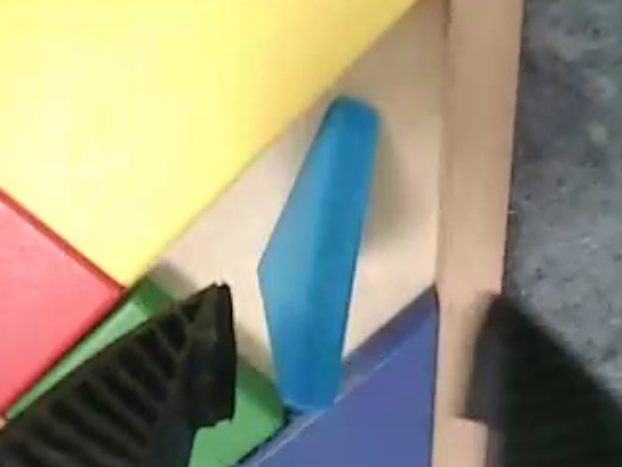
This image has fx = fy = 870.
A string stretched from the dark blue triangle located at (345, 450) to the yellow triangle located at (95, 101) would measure 77 mm.
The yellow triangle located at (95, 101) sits 139 mm from the camera.
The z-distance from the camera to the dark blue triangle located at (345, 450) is 163 mm.
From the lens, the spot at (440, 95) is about 137 mm away.
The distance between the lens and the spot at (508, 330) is 120 mm.
